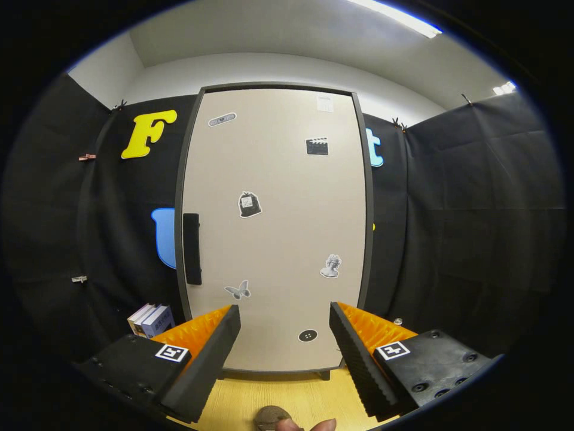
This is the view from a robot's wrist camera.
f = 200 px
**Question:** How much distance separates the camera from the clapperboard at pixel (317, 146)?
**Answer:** 37.8 cm

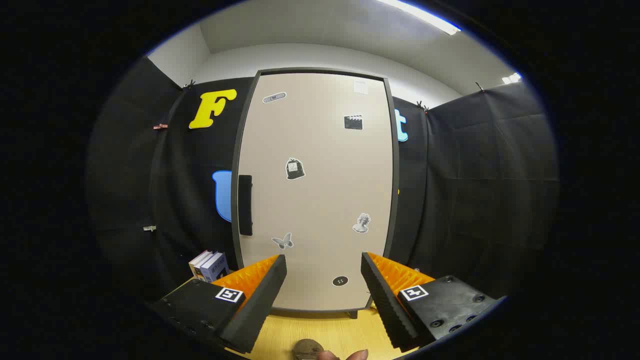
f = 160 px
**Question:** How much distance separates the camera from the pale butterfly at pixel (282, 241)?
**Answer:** 35.3 cm

